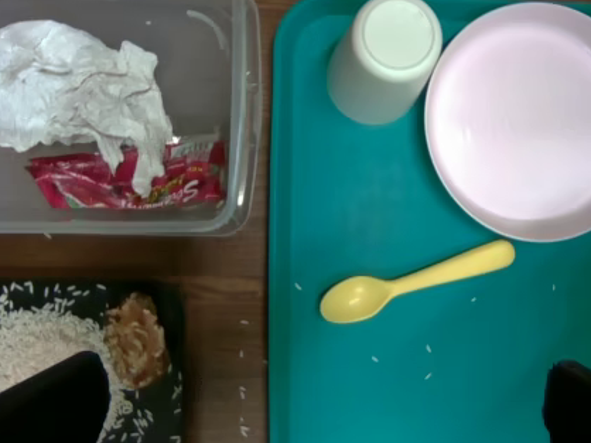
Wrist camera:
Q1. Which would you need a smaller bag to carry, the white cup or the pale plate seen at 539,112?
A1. the white cup

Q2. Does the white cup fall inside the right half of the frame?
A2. yes

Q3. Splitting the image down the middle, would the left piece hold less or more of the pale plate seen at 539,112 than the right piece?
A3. less

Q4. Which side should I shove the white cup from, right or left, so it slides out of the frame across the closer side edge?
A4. left

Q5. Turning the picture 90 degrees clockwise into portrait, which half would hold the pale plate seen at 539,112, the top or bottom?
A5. bottom

